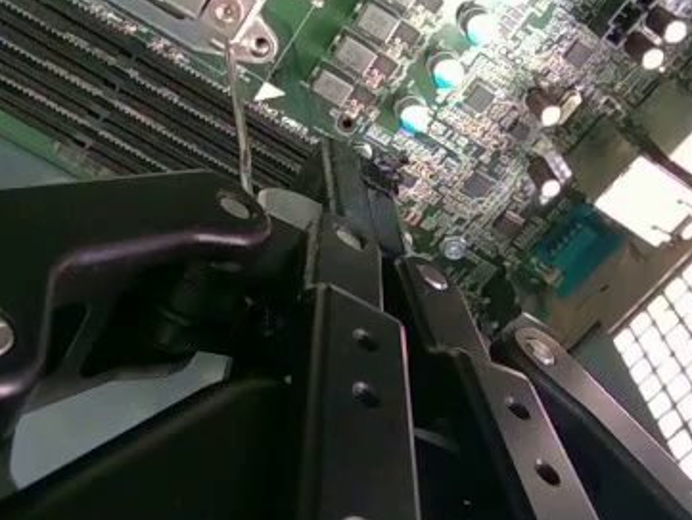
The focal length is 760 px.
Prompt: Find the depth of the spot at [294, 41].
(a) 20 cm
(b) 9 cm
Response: (a)

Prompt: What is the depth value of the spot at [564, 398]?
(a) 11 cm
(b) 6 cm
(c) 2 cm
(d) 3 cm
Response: (a)

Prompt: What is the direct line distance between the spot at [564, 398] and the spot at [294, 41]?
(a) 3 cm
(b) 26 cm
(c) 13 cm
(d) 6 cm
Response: (c)

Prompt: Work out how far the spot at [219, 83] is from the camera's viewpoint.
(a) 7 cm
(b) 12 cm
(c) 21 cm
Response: (c)

